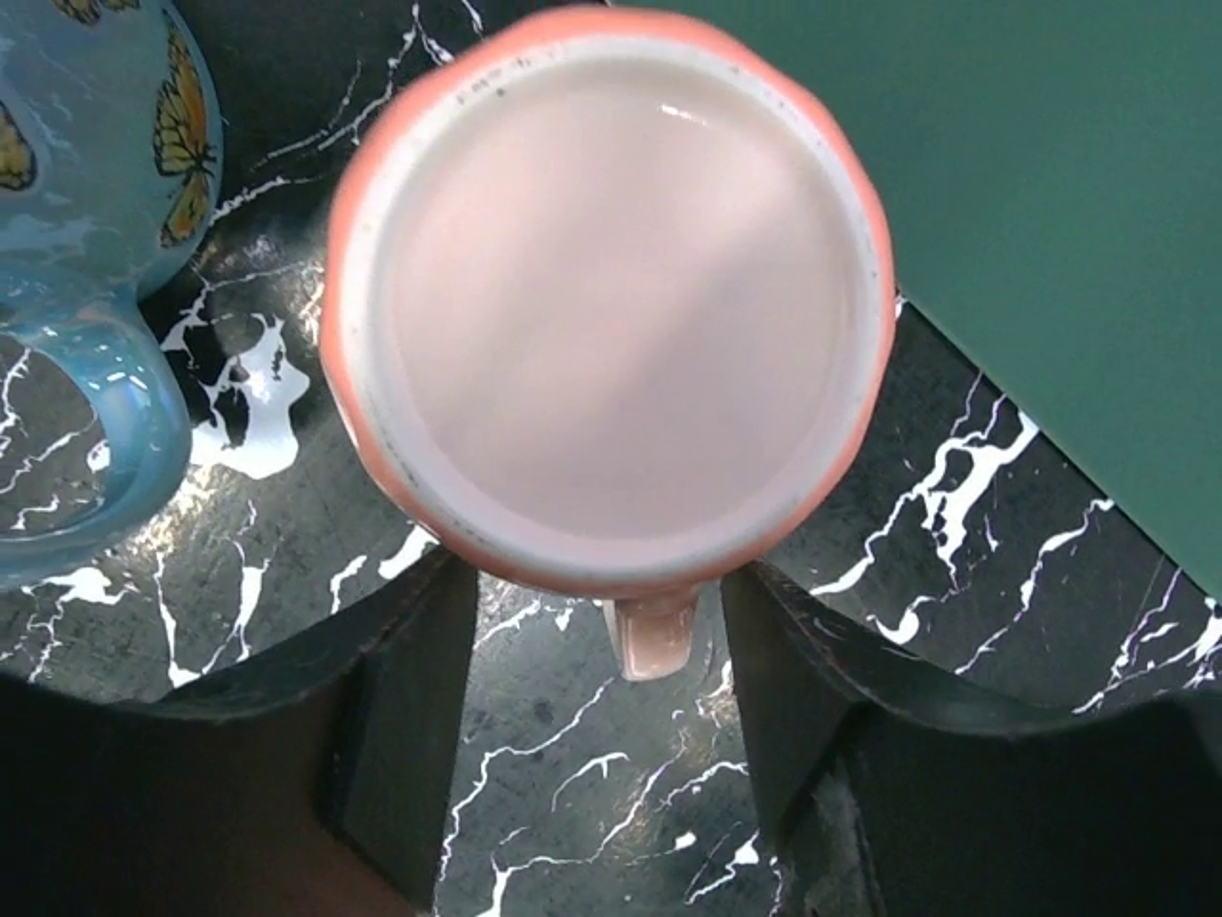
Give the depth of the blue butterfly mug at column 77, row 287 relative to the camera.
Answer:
13.4 centimeters or so.
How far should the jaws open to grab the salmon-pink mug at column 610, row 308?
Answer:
I'd estimate 7.6 centimeters.
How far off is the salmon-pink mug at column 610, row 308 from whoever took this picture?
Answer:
Estimated at 9.8 centimeters.
